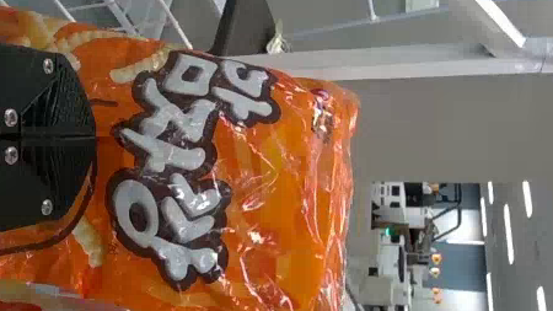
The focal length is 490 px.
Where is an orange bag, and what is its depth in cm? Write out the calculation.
Pixel: (207, 225)
Opposite edges: (113, 301), (175, 49)
Size in the image = sqrt((175 - 113)**2 + (301 - 49)**2) = 260 px
Physical size ~ 8.9 cm
Distance = focal length * physical size / size in the image = 490 * 8.9 / 260 = 16.8 cm
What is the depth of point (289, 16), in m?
1.834
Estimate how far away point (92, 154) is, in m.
0.157
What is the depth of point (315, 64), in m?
0.330
